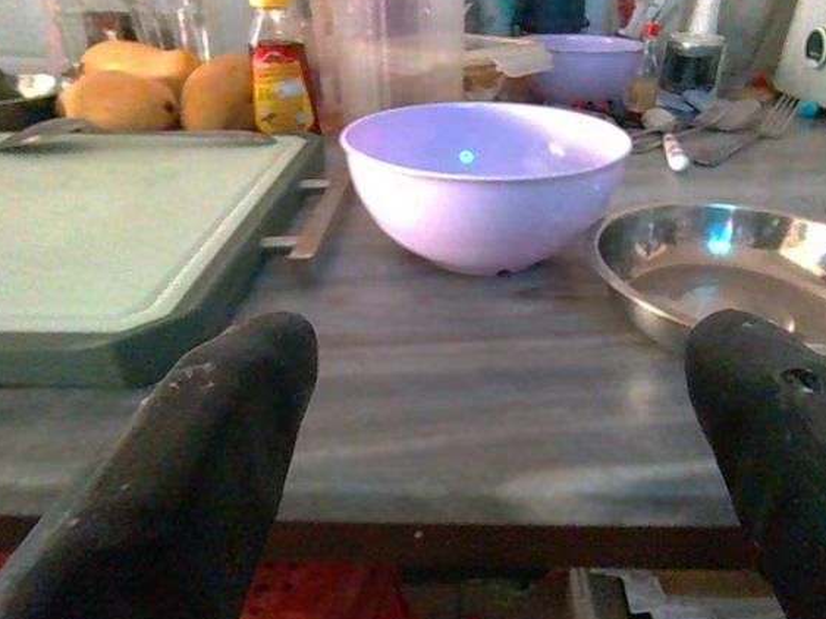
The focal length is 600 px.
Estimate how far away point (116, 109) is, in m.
0.452
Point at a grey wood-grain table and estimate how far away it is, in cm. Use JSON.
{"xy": [476, 417], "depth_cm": 21.1}
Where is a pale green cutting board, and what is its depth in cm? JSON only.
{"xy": [109, 247], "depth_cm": 28.0}
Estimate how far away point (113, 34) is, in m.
0.593
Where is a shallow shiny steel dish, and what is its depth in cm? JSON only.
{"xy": [769, 273], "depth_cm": 29.4}
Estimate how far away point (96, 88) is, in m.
0.462
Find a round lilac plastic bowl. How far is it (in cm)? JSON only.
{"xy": [490, 181], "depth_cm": 23.7}
